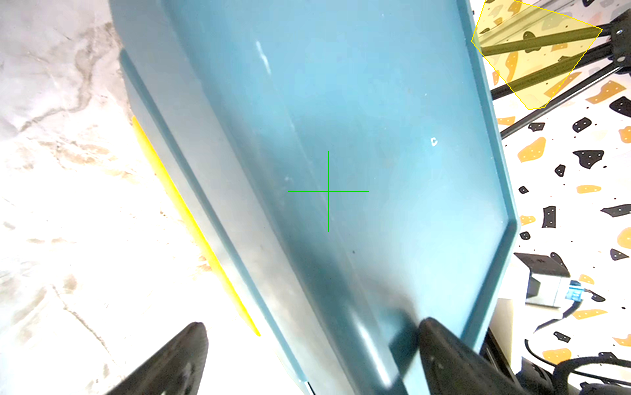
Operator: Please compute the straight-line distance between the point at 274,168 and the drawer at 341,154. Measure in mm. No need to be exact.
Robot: 27 mm
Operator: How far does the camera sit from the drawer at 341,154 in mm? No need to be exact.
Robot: 73 mm
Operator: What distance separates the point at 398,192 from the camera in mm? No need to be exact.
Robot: 92 mm
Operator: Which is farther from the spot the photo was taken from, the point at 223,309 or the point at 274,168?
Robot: The point at 223,309
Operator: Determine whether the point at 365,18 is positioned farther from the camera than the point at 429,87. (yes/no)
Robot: No
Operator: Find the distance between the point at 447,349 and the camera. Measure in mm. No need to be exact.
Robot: 73 mm
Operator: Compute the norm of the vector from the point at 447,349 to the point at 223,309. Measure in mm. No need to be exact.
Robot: 243 mm
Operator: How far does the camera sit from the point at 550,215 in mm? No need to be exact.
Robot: 557 mm
